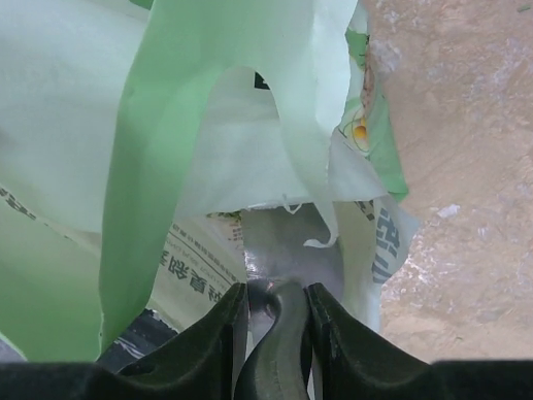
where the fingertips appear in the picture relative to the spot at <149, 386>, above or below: above
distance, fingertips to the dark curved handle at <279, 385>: 7 cm
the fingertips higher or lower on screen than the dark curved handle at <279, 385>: higher
